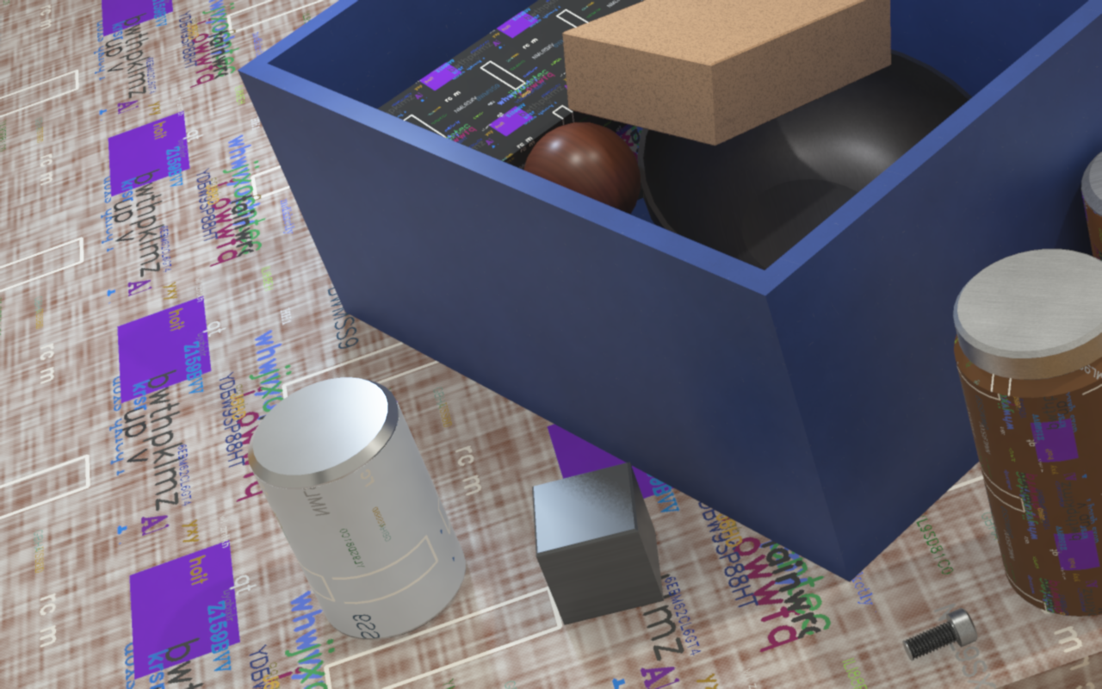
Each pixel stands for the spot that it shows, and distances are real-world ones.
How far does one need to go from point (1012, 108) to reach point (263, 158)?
0.617 metres

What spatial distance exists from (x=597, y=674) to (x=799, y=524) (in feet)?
0.375

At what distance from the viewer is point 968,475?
104.1 centimetres

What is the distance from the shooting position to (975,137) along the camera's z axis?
38.04 inches

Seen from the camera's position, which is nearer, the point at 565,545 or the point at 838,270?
the point at 838,270

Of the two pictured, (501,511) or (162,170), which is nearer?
(501,511)

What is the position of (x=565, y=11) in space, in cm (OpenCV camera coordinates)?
(0.8, -18.4, 123.4)

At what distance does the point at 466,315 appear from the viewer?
115.9 centimetres

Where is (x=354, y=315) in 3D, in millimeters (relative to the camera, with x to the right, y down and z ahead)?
(-113, -17, 1284)

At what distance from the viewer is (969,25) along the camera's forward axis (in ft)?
3.873

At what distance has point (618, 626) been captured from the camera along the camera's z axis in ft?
3.386

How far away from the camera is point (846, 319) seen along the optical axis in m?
0.949

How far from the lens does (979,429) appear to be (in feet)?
2.986

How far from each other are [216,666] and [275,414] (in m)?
0.136

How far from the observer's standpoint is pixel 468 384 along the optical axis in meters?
1.205

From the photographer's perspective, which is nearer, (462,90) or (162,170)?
(462,90)

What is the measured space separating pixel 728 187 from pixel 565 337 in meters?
0.172
